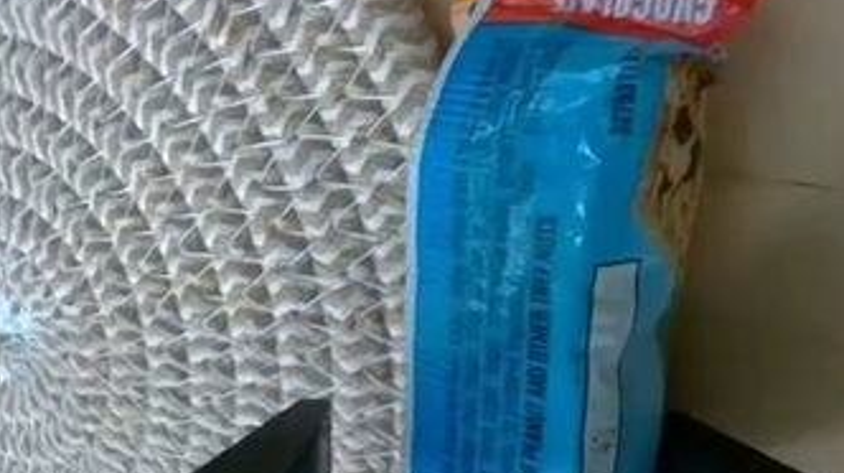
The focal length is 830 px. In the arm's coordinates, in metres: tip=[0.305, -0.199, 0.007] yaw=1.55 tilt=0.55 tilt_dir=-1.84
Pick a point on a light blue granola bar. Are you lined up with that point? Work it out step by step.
Light blue granola bar: pixel (550, 349)
Where the gripper would land: (507, 448)
Offset right in the image ≈ 0.014 m
Offset up in the image ≈ 0.020 m
Image right, in the arm's axes = (cos(yaw), sin(yaw)) = (cos(1.55), sin(1.55)) = (0.021, 1.000)
Image up, in the arm's axes = (-sin(yaw), cos(yaw)) = (-1.000, 0.021)
Move = offset right × image right + offset up × image up = 0.014 × (0.021, 1.000) + 0.020 × (-1.000, 0.021) = (-0.020, 0.014) m
New position = tip + move = (0.305, -0.199) + (-0.020, 0.014) = (0.285, -0.185) m
Distance to move = √((-0.020)² + 0.014²) = 0.024 m
Lined up (within 0.02 m)? 0.024 ≥ 0.02, so no
